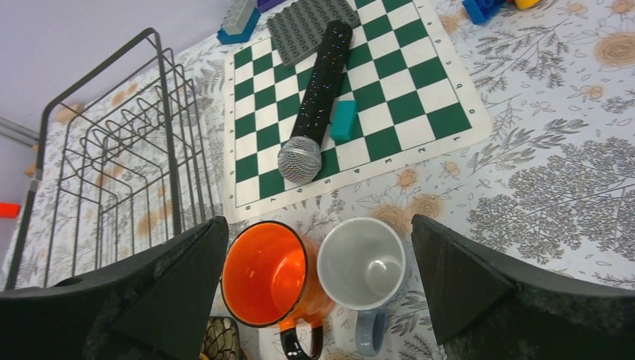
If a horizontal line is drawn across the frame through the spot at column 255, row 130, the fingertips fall below it.
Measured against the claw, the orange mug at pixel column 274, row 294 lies left.
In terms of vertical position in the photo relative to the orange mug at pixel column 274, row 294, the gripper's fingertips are further up.
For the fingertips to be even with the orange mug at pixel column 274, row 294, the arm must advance 49 millimeters.
